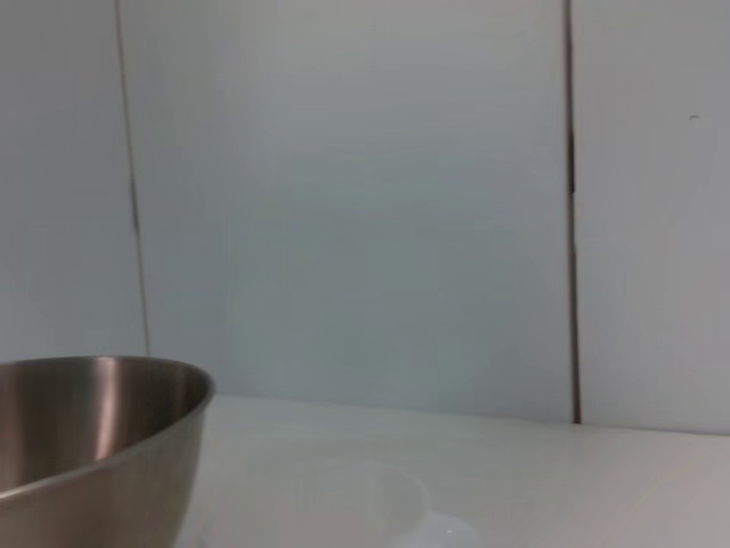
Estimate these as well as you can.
**Question:** depth from camera for point (x=110, y=160)
(Unit: centimeters) Just the number.
**Answer:** 64.9

**Question:** Point (x=208, y=272) closer than 96 centimeters to the lens?
**Answer:** Yes

**Question:** Does the camera see point (x=541, y=376) at a greater distance than point (x=7, y=311)?
**Answer:** No

